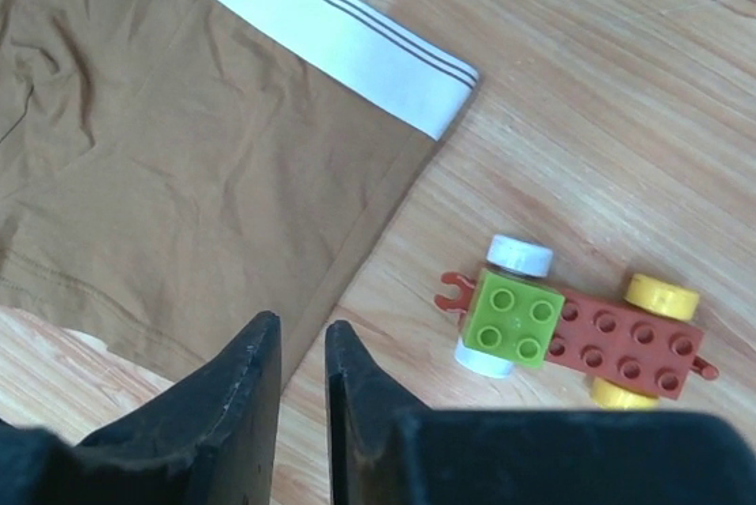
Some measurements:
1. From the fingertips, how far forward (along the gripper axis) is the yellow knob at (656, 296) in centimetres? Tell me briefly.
About 6.3 cm along the axis.
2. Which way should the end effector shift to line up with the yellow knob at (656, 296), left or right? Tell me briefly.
It's right for the yellow knob at (656, 296).
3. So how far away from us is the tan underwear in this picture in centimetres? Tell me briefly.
I'd say 29.0 cm.
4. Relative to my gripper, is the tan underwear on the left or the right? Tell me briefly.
Going by the photo, left.
